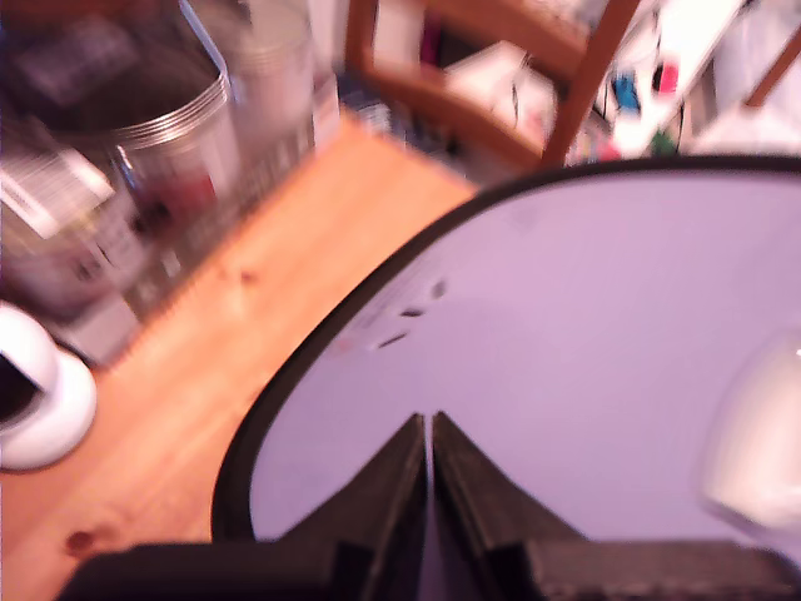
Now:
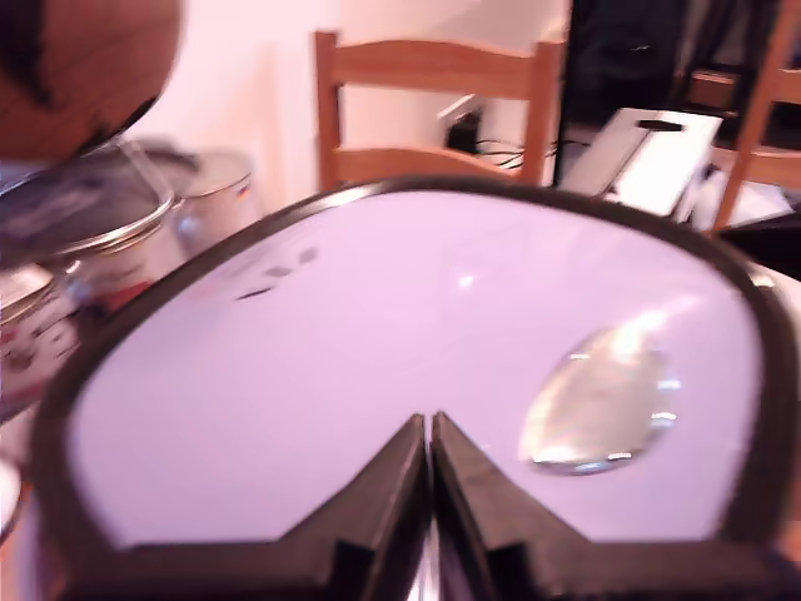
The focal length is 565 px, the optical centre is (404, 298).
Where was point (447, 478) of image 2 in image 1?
on the gripper
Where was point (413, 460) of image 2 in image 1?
on the gripper
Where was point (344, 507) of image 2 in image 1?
on the gripper
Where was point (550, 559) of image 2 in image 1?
on the gripper
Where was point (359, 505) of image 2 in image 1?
on the gripper
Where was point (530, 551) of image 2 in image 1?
on the gripper
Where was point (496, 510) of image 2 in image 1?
on the gripper
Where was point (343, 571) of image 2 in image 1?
on the gripper
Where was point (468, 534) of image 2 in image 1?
on the gripper
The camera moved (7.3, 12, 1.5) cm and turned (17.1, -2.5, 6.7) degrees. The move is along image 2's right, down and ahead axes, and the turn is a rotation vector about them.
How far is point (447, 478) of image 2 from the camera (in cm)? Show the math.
In image 1: it moves with the camera, so can't triangulate
Depth by eye: about 10.2 cm
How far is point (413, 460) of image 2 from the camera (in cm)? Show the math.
In image 1: it moves with the camera, so can't triangulate
Depth by eye: about 10.6 cm
